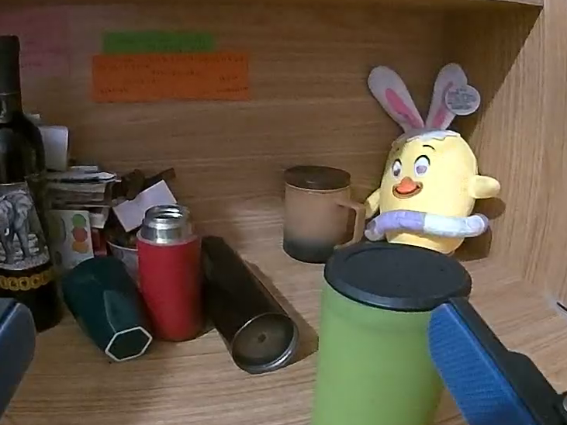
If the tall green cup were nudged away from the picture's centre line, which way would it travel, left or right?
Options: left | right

right

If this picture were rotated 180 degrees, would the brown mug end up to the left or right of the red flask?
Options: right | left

left

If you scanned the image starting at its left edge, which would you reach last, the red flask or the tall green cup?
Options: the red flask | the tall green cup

the tall green cup

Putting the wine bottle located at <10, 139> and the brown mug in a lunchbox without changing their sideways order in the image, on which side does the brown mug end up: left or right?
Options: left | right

right

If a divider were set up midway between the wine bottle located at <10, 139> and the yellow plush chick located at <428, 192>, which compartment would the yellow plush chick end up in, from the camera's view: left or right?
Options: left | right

right

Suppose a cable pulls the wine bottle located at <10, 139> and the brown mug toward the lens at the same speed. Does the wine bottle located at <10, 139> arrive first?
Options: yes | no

yes

